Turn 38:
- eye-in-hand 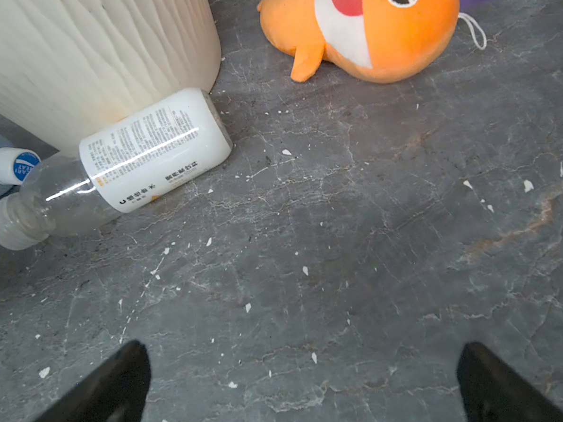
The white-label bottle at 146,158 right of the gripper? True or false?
false
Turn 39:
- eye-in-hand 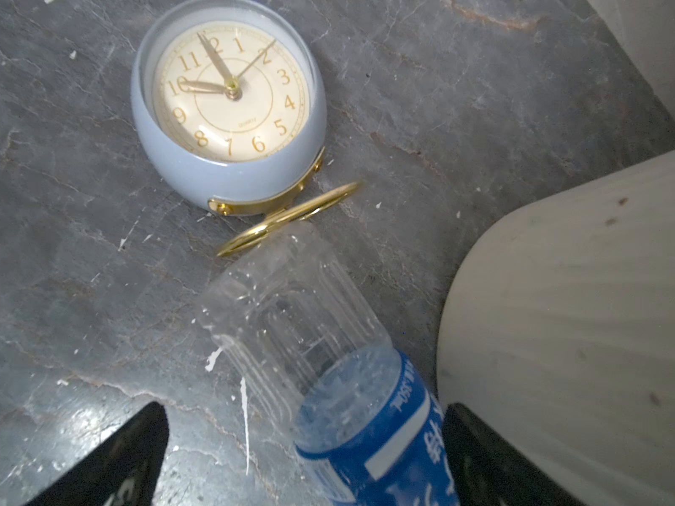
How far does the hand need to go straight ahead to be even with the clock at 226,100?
7.6cm
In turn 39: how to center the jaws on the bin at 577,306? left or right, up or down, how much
right: 10.1cm, up: 2.4cm
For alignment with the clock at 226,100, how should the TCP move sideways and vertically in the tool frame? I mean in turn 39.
left: 3.2cm, up: 8.8cm
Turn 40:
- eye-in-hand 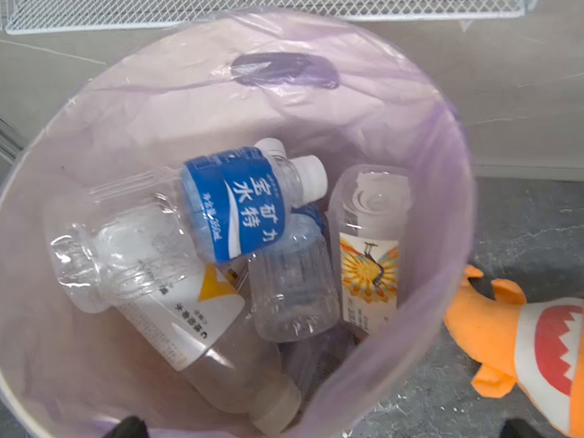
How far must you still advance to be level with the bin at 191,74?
23.4cm
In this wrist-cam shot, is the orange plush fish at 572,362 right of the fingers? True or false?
true
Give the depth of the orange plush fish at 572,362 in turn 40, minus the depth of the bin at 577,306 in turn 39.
21.1cm
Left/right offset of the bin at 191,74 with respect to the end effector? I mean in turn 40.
left: 9.8cm
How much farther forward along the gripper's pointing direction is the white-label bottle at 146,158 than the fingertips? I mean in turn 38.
16.2cm
